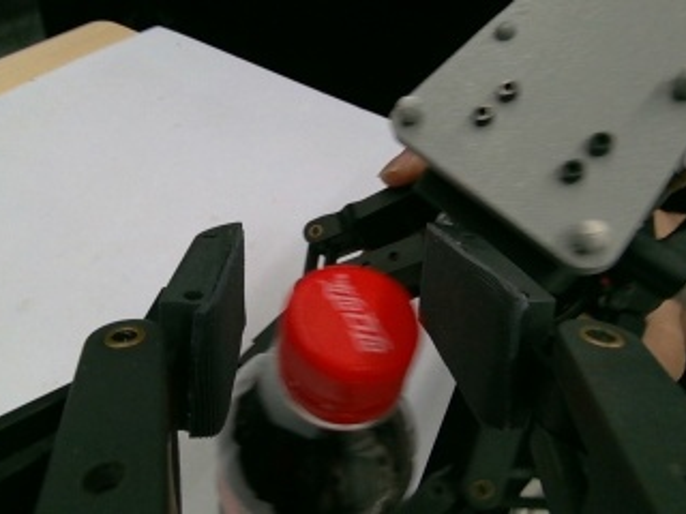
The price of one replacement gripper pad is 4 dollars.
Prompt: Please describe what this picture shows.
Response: A bottle with a red top and dark contents stands between the black jaws of a gripper, with a second black mechanical device and a grey metal plate behind it, near a white surface.

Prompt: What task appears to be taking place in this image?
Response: A bottle appears to be being grasped or passed between two grippers.

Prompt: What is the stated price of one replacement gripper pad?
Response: 4 dollars.

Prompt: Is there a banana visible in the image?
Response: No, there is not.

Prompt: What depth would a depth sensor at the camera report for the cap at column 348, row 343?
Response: Looking through the camera, the cap at column 348, row 343 is about 9.6 cm away.

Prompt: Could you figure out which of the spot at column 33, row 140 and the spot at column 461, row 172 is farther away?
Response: Between the spot at column 33, row 140 and the spot at column 461, row 172, the more distant from the lens is the spot at column 33, row 140.

